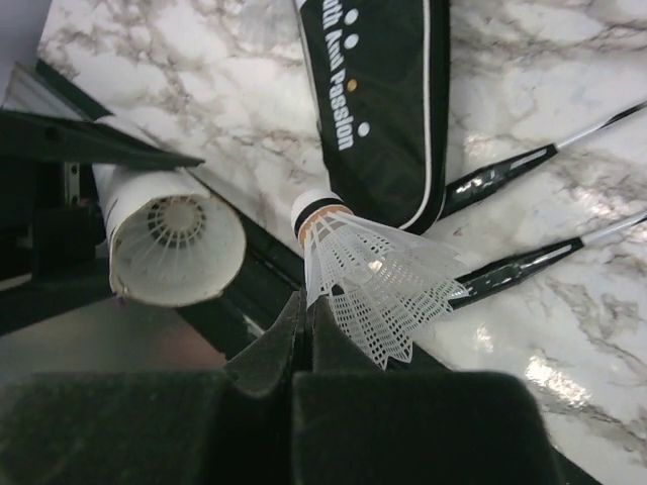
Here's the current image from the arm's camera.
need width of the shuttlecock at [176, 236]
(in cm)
About 6.4 cm
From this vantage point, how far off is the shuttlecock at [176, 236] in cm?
About 23.4 cm
